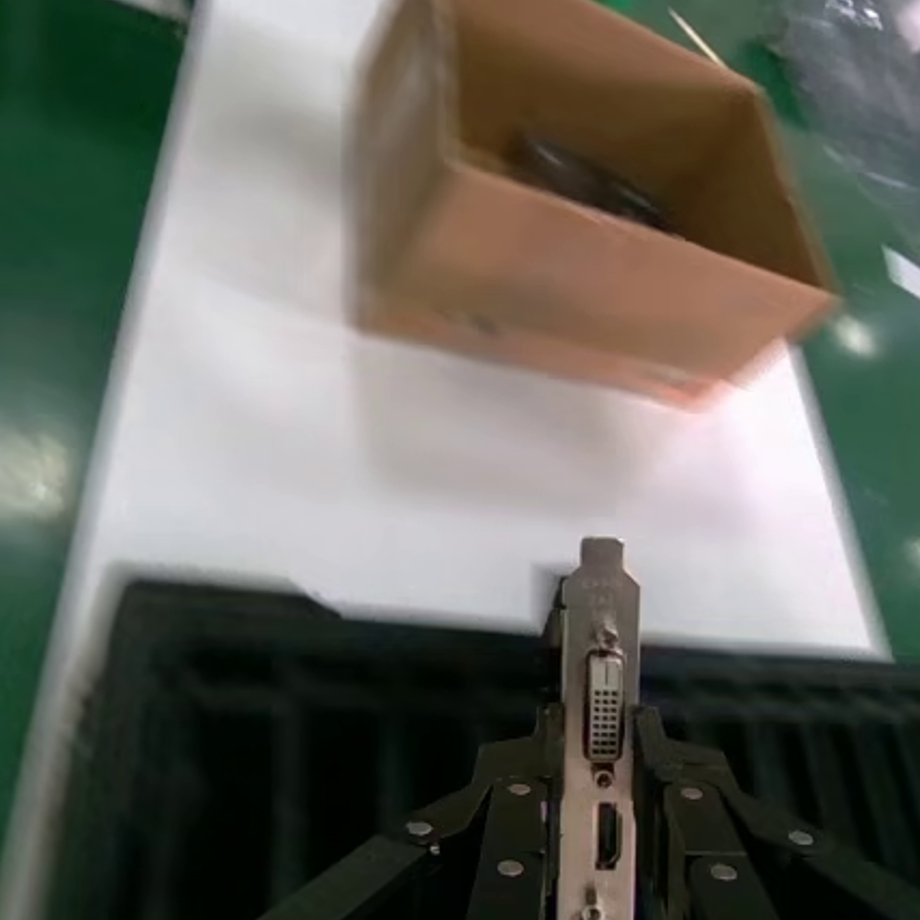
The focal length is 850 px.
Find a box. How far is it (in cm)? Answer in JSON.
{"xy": [483, 263], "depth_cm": 53.4}
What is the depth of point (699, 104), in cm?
73.4
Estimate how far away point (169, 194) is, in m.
0.556
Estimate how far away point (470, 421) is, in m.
0.600
